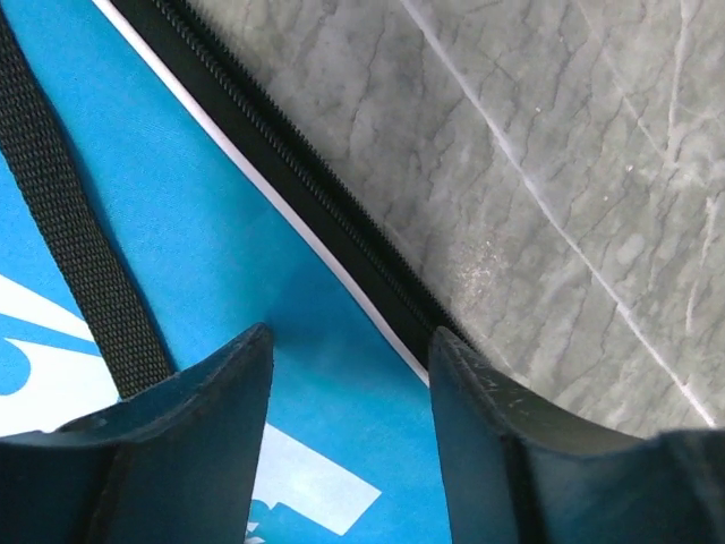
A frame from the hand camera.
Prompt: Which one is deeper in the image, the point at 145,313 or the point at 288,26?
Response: the point at 145,313

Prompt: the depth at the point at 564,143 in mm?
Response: 138 millimeters

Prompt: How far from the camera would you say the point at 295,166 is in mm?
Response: 134 millimeters

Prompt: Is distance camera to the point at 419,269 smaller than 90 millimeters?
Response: no

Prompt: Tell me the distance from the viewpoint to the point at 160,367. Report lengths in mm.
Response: 154 millimeters

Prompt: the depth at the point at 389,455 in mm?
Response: 167 millimeters

